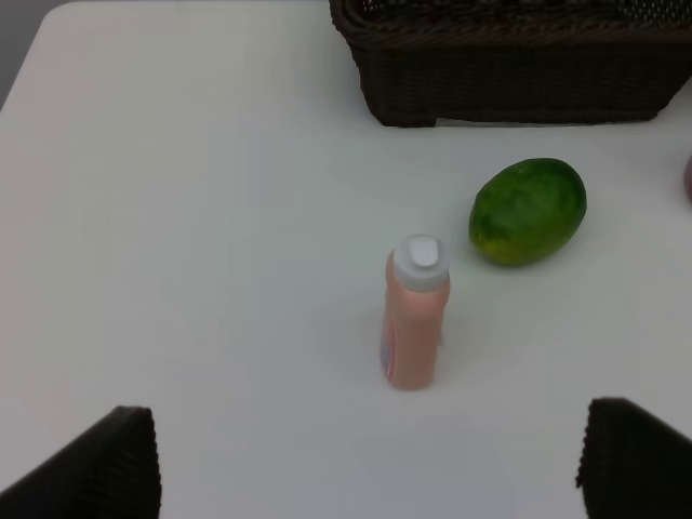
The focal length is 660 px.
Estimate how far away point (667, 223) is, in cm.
47.9
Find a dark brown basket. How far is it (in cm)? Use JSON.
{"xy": [507, 65], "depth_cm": 47.8}
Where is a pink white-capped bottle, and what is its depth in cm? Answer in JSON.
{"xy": [416, 314], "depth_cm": 32.9}
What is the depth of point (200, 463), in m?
0.37
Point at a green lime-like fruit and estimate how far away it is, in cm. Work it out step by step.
Pixel: (528, 211)
Endpoints: (478, 251), (576, 173)
Size in pixels = sqrt((576 - 478)^2 + (251 - 173)^2) = 125 px
Actual size ≈ 7.9 cm
Depth = focal length * actual size / size in pixels = 660 * 7.9 / 125 = 41.7 cm
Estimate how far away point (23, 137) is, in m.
0.54
